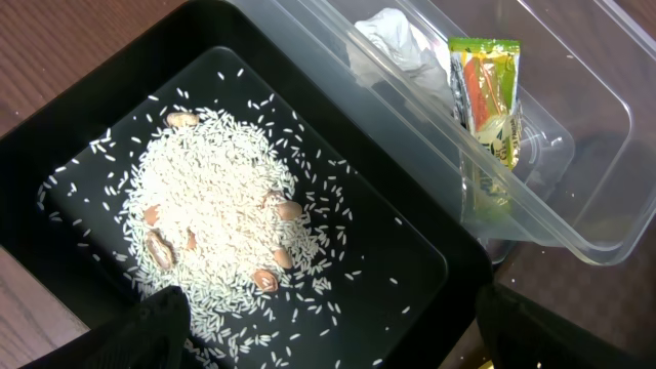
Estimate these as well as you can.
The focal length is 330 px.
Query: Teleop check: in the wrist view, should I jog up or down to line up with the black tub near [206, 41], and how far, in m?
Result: up by 0.06
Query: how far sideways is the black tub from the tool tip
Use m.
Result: left by 0.09
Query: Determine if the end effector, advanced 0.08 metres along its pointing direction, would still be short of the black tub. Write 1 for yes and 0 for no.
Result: 1
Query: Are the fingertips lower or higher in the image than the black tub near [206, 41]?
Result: lower
